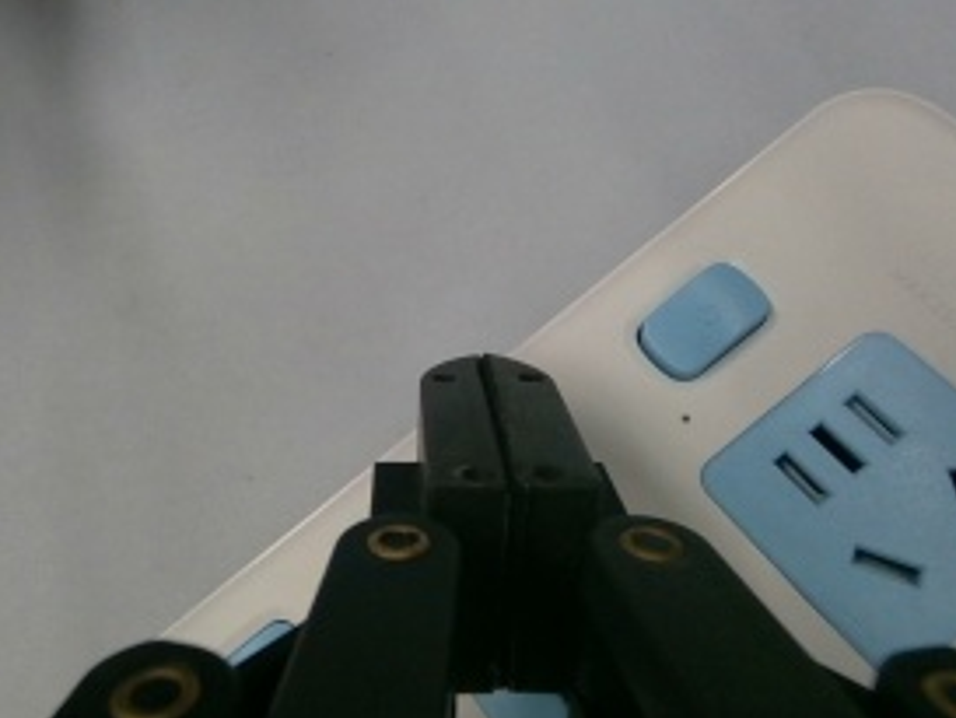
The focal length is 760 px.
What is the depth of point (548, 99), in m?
0.167
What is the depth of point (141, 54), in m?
0.207
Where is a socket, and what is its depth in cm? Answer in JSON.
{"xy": [894, 499], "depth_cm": 9.8}
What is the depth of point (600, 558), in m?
0.067
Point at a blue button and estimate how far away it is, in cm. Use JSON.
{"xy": [705, 316], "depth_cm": 11.1}
